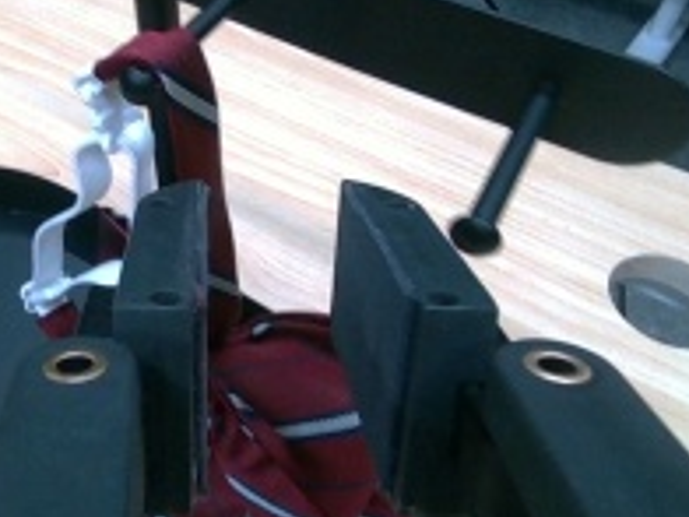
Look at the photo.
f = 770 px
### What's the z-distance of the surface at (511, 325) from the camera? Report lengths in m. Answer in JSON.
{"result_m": 0.34}

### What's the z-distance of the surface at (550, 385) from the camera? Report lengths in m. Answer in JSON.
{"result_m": 0.07}

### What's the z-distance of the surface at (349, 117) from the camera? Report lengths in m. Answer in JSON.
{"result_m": 0.42}

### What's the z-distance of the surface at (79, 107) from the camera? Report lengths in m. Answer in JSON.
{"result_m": 0.41}

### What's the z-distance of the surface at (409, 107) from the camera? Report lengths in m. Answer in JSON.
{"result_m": 0.43}

